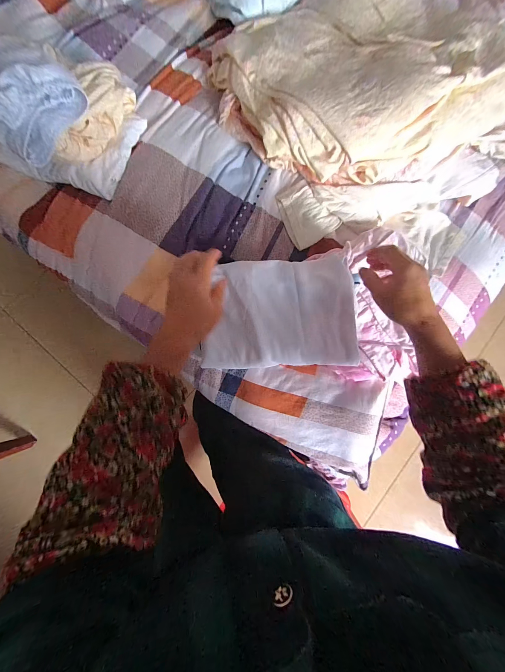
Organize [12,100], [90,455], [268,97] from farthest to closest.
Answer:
[268,97], [12,100], [90,455]

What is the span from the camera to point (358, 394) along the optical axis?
43.3 centimetres

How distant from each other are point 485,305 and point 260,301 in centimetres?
51.7

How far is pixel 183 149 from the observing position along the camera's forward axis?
1.668 feet

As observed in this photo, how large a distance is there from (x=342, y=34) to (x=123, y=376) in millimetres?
723

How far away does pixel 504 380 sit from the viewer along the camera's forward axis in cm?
115.2

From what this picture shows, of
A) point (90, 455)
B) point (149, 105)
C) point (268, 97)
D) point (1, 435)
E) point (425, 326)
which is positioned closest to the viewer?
point (90, 455)

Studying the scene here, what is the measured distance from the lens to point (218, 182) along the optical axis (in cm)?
50.8

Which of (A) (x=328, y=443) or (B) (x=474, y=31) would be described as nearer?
(A) (x=328, y=443)

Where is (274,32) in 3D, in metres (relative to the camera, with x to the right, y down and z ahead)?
(0.041, -0.567, 0.473)

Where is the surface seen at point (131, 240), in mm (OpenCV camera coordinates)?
(-228, -180, 478)

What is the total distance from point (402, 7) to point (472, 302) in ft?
2.040

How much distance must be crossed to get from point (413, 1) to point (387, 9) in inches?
2.31

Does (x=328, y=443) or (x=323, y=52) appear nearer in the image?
(x=328, y=443)

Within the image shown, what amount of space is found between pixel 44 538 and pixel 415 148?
2.336 feet

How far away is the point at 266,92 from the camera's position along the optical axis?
462mm

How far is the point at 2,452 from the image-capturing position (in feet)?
2.519

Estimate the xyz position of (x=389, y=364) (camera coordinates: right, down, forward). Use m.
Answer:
(0.241, 0.051, 0.446)

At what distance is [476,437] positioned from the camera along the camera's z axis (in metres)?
0.269

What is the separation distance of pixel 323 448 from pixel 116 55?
89.7 cm

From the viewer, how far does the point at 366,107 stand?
417mm

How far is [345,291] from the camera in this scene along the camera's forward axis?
0.417m

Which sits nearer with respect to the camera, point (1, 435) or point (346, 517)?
point (346, 517)
